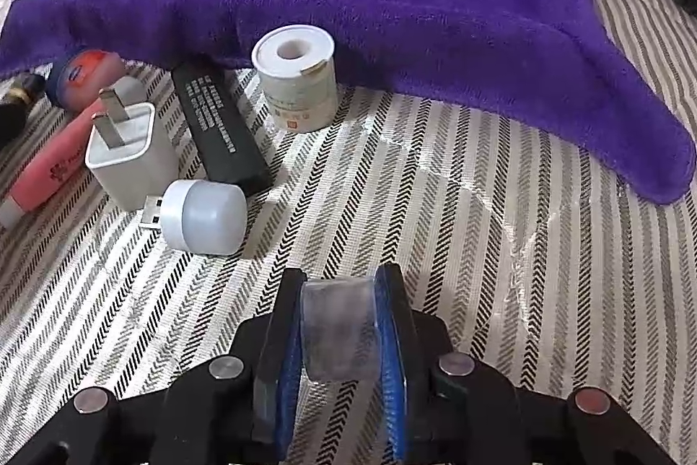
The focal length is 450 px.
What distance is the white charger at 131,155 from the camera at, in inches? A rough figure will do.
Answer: 5 in.
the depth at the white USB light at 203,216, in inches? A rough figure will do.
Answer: About 5 in.
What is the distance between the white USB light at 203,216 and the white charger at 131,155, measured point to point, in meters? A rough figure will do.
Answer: Roughly 0.03 m.
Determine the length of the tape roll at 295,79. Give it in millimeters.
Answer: Maybe 41 mm.
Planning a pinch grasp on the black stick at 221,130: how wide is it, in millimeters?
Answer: About 21 mm, judging by the image.
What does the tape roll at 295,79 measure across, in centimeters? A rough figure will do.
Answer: My estimate is 3 cm.
